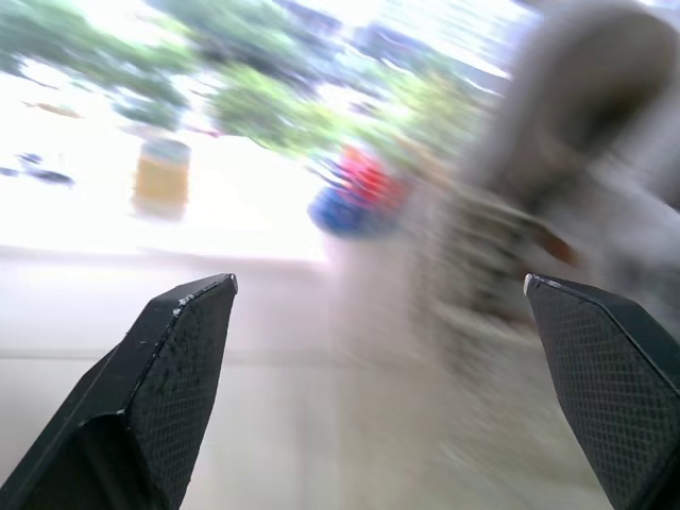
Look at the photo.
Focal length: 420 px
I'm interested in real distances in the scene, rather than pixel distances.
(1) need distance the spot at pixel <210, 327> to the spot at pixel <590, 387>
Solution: The spot at pixel <210, 327> and the spot at pixel <590, 387> sit about 2.9 inches from each other.
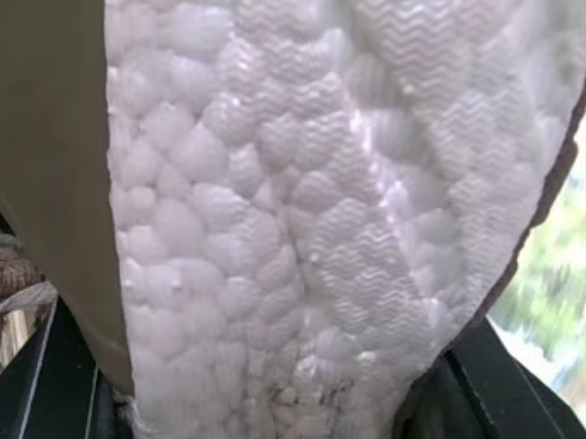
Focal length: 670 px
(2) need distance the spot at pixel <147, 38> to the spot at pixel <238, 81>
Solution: The spot at pixel <147, 38> and the spot at pixel <238, 81> sit about 0.4 inches from each other.
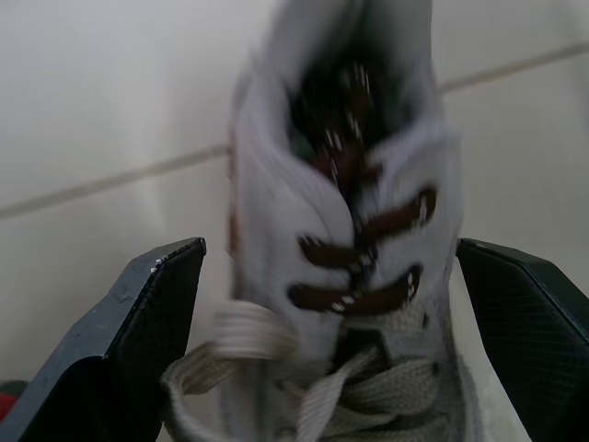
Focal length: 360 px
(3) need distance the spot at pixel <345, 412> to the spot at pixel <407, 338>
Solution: The spot at pixel <345, 412> and the spot at pixel <407, 338> sit about 0.8 inches from each other.
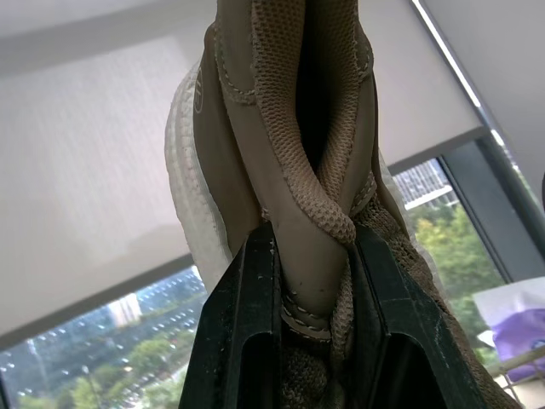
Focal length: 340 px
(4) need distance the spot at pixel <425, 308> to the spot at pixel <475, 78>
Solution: The spot at pixel <425, 308> and the spot at pixel <475, 78> sit about 44.6 inches from each other.
